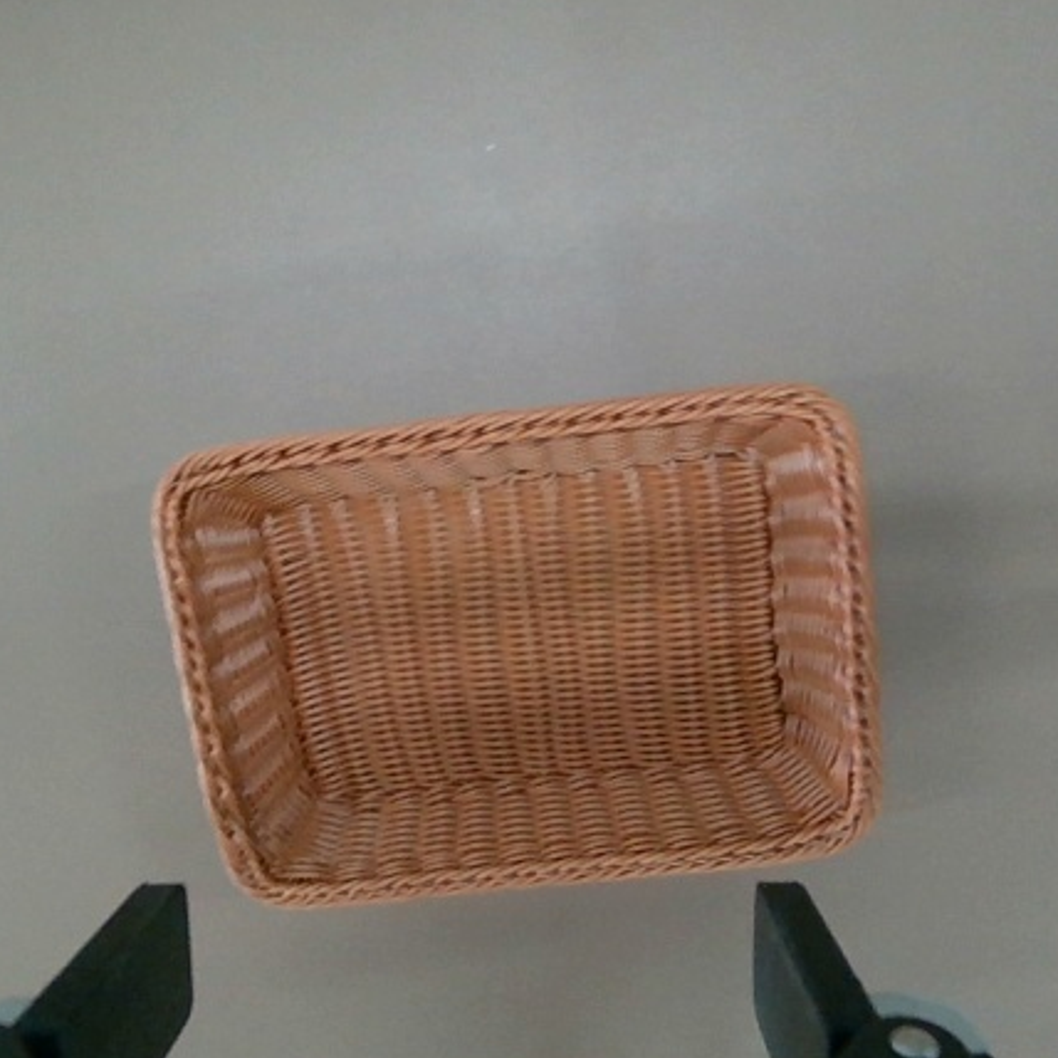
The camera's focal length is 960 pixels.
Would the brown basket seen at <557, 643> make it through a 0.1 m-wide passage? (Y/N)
N
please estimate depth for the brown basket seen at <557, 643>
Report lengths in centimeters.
53 cm
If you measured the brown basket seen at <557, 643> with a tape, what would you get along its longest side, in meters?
0.34 m
